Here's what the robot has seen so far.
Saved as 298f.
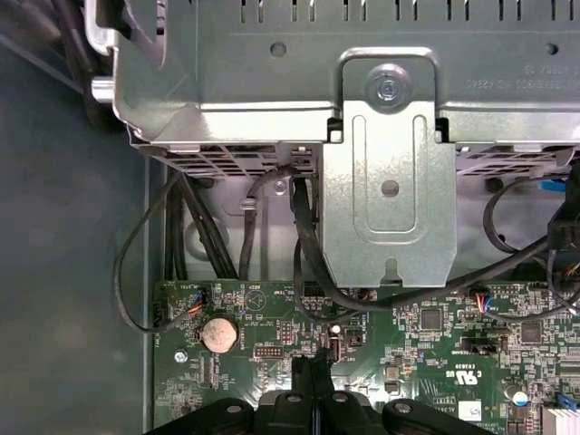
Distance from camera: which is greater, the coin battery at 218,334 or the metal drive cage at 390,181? The coin battery
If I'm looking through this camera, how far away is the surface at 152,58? 91 mm
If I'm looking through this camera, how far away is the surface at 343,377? 210 mm
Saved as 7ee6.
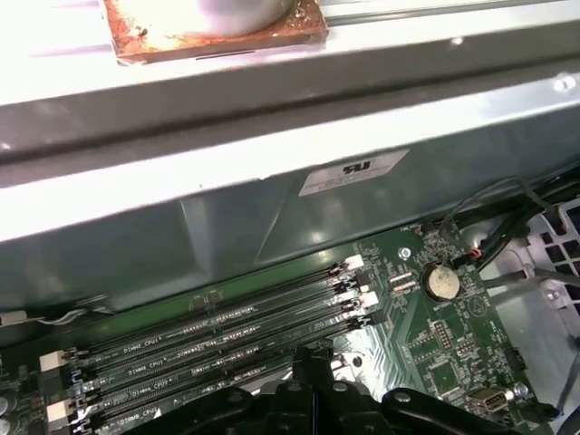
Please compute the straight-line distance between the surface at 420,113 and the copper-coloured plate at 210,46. 234 mm
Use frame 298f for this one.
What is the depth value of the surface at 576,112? 132 mm
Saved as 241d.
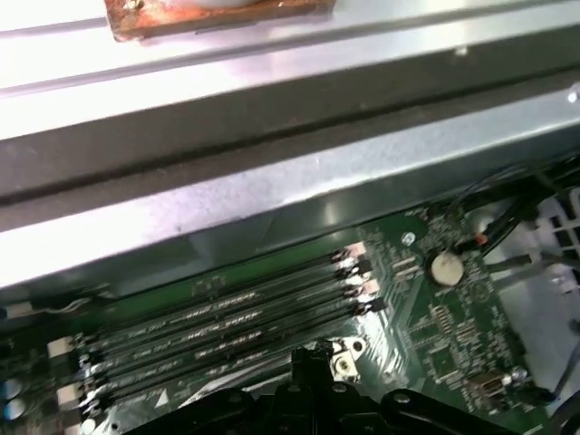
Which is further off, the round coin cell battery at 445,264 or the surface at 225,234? The round coin cell battery at 445,264
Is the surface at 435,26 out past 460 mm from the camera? No
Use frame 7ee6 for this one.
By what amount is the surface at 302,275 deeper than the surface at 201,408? 113 mm
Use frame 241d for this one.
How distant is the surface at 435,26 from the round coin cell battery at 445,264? 181 mm
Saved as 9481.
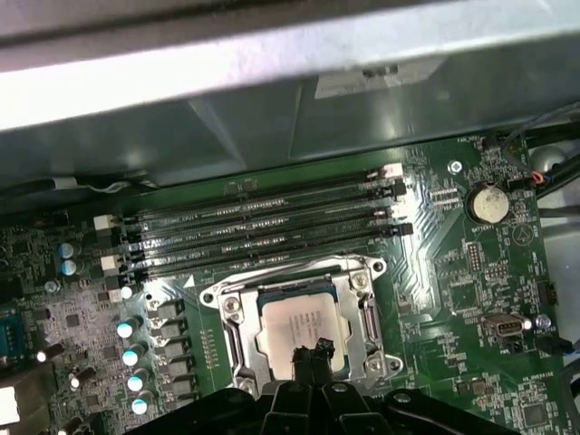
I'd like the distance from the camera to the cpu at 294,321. 191 mm
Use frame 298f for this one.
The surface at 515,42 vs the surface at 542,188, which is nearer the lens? The surface at 515,42
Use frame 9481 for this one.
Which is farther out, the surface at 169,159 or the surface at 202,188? The surface at 202,188
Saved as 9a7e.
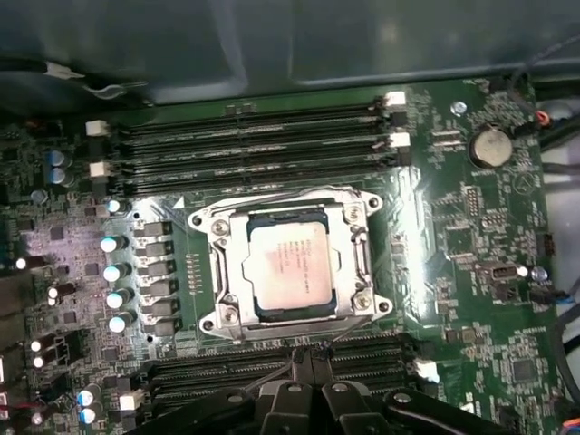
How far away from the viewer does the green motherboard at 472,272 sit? 196 mm
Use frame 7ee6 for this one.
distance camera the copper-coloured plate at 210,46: 254 mm
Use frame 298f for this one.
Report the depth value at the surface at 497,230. 224 mm
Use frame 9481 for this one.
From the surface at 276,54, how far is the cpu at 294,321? 162 mm
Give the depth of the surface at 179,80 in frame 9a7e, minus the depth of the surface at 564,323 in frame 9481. -44 mm
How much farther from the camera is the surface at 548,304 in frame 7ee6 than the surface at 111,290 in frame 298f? 72 mm
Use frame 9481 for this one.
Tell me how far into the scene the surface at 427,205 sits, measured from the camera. 200 mm
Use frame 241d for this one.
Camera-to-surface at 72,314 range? 174 mm
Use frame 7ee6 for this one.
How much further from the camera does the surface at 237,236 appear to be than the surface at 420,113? 66 mm
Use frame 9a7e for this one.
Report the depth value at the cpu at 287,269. 185 mm
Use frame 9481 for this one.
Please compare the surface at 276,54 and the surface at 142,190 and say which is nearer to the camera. The surface at 276,54
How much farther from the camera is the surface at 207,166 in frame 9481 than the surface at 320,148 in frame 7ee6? 118 mm
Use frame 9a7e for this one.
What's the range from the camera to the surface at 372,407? 101 mm
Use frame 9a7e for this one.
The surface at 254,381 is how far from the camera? 188 mm
